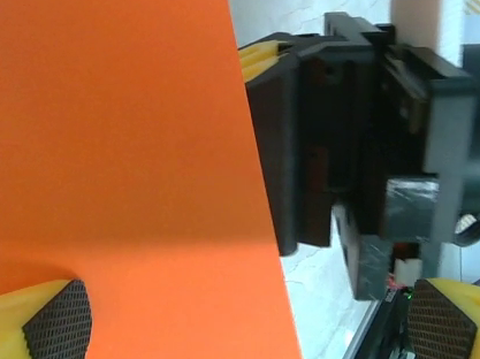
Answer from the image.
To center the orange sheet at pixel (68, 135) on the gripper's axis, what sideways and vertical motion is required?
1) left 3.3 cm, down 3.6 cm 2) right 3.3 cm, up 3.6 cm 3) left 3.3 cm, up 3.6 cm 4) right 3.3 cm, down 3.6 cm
3
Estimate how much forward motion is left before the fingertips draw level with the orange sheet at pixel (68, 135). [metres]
0.006 m
